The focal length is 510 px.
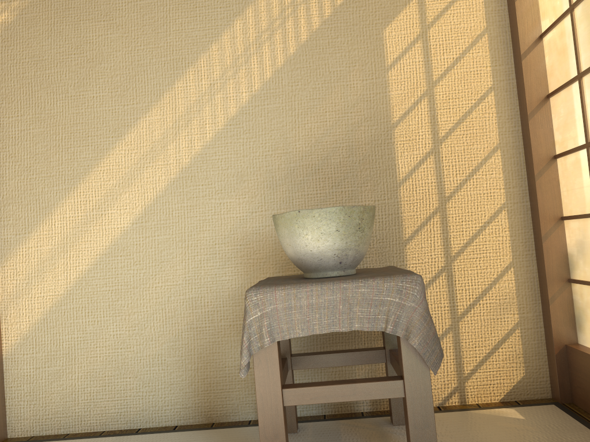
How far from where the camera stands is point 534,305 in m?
2.12

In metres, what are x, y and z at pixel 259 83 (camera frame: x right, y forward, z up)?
(-0.15, 2.22, 0.60)

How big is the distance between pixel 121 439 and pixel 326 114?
1.58 m

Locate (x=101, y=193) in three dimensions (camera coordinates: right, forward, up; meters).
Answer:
(-0.85, 2.24, 0.12)

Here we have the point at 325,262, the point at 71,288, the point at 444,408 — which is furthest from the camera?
the point at 71,288

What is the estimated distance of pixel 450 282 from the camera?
84.3 inches

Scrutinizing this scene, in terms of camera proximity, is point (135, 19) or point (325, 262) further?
point (135, 19)

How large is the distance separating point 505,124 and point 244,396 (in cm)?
159

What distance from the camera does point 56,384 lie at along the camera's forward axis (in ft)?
7.25

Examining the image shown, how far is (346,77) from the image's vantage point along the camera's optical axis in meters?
2.20

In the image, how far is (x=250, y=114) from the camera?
222 centimetres

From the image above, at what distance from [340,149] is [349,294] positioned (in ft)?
2.84

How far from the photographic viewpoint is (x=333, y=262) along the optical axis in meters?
1.65

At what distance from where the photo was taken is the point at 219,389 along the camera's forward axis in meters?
2.17

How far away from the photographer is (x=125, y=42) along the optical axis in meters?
2.26

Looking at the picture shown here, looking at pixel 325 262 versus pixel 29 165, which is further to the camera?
pixel 29 165

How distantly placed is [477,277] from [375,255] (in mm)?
429

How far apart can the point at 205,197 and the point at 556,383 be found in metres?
1.63

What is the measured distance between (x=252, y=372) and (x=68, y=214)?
1057mm

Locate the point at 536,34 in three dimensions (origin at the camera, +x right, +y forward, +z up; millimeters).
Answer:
(990, 2093, 766)

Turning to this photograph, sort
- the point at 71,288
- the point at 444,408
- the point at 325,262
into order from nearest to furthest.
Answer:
the point at 325,262 < the point at 444,408 < the point at 71,288

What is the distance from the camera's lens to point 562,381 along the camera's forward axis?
6.65 ft
